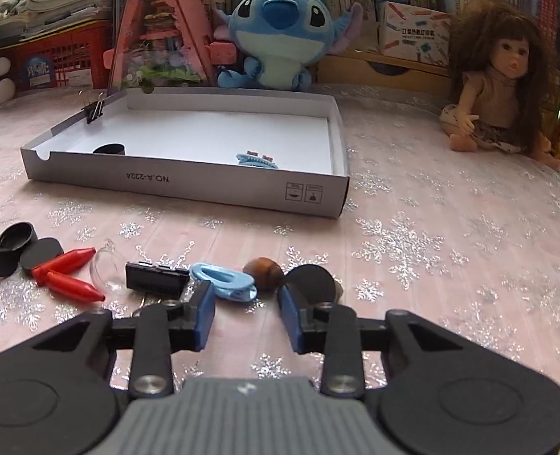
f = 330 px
the spot at (65, 224) distance from lens - 0.217 m
the spot at (97, 251) distance from lens - 0.199 m
the spot at (431, 275) distance from lens - 0.208 m
the spot at (137, 184) distance from lens - 0.248 m
the spot at (226, 42) distance from lens - 0.440 m
